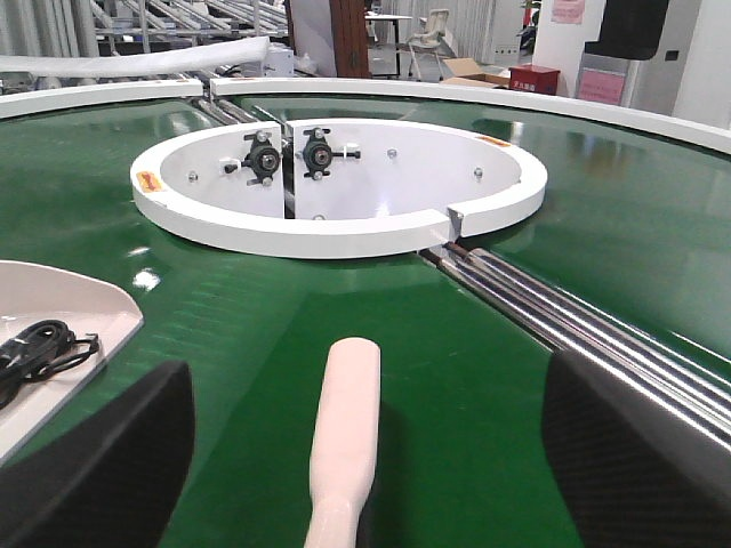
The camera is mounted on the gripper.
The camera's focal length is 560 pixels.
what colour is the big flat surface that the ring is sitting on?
it's dark green.
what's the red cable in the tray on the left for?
the cable is black, not red
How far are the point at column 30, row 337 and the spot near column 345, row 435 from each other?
28.9 centimeters
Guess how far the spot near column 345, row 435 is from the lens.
32.7 centimeters
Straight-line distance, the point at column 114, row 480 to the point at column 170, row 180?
83.1 centimeters
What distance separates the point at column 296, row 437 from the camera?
40.6 centimeters
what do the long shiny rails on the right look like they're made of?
metal, maybe steel
